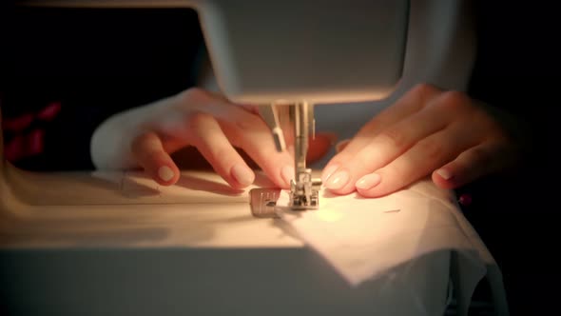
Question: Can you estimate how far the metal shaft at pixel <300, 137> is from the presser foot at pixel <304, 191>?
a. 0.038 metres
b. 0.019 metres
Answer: a. 0.038 metres

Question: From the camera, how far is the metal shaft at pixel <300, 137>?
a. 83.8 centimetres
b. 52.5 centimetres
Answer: b. 52.5 centimetres

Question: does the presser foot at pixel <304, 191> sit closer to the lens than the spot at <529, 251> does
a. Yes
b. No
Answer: a. Yes

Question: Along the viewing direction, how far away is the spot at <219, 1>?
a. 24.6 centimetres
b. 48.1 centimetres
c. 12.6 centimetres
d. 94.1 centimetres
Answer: b. 48.1 centimetres

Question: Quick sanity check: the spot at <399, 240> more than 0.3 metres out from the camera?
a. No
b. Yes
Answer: b. Yes

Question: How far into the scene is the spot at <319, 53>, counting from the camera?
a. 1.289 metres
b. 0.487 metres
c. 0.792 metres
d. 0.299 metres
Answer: b. 0.487 metres

